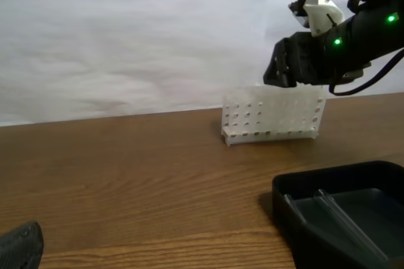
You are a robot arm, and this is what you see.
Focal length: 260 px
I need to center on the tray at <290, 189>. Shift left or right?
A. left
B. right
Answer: B
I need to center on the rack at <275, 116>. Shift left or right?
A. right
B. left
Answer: A
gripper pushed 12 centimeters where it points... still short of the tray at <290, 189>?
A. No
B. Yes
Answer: B
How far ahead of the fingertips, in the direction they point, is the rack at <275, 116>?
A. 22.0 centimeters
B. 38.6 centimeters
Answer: B
